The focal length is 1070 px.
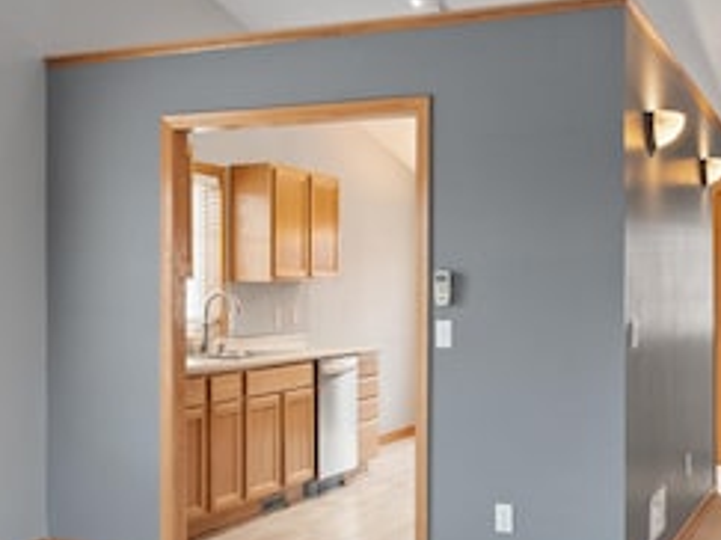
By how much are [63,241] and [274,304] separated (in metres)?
2.79

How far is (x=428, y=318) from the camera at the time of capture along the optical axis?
173 inches

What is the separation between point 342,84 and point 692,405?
112 inches

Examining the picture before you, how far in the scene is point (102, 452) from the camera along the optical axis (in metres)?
5.05

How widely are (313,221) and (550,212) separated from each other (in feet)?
12.5

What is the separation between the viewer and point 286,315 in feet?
26.1

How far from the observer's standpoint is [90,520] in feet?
16.6

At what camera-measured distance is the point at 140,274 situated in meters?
4.99

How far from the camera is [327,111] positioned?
15.1ft

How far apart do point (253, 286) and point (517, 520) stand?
3753 millimetres

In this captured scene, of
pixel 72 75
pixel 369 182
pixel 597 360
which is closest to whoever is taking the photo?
pixel 597 360

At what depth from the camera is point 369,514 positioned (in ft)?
20.1

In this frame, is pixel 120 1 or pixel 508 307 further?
pixel 120 1

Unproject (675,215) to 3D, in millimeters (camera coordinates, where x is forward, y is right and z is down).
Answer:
(5381, 1567, -269)

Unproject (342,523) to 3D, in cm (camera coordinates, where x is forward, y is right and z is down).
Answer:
(588, -10, 141)

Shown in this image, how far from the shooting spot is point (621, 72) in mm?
4125

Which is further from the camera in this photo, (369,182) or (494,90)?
(369,182)

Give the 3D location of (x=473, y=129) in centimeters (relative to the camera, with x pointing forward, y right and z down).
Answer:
(436, 45, -57)

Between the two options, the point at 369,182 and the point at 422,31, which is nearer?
the point at 422,31

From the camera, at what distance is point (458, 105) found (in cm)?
438

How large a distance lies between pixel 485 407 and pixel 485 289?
48cm

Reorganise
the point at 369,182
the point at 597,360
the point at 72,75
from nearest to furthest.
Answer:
the point at 597,360 → the point at 72,75 → the point at 369,182

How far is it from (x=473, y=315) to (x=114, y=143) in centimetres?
195
